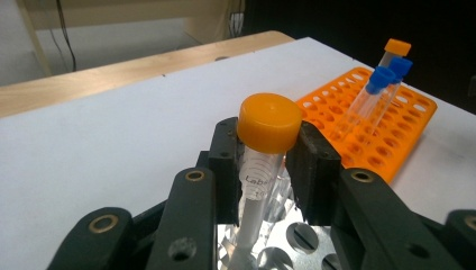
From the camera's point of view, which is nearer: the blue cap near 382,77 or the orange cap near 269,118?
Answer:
The orange cap.
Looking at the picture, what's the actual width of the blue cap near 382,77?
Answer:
15 mm.
